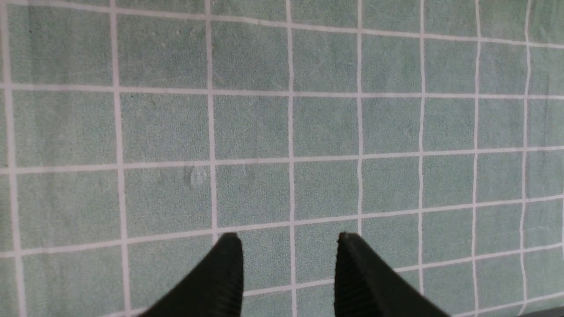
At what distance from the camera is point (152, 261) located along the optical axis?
21.4cm

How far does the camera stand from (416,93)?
266mm

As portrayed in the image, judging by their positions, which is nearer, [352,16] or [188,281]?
[188,281]

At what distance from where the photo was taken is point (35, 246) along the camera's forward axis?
0.19 metres

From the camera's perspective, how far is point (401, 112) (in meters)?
0.26

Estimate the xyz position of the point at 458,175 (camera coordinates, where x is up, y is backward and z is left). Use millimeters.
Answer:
(-8, -283, -123)

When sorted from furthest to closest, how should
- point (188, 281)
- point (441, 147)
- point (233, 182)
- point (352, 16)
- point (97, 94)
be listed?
point (441, 147), point (352, 16), point (233, 182), point (97, 94), point (188, 281)

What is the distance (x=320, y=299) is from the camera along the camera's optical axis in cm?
25.1

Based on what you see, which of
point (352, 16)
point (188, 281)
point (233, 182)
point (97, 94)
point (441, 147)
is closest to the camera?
point (188, 281)

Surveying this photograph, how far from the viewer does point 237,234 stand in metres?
0.23

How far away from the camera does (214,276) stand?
0.289ft

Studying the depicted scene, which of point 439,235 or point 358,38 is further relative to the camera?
point 439,235

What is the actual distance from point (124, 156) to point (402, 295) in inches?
6.55

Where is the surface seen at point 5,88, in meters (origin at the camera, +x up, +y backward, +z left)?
(0.035, -0.186, 0.129)

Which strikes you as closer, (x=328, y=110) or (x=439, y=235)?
(x=328, y=110)

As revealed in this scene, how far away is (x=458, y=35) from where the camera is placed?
0.28m

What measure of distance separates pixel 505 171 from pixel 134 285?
0.27m

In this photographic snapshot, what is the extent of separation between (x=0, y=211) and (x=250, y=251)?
4.96 inches

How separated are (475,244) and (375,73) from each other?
14.8 cm

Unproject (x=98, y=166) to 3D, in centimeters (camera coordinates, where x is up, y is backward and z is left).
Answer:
(-0.2, -20.2, 9.3)

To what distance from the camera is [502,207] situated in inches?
11.81

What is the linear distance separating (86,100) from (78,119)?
0.033 ft

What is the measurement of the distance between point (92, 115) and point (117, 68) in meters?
0.03
